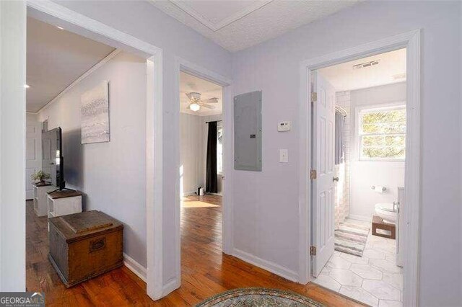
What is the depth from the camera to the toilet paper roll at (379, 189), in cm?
371.5
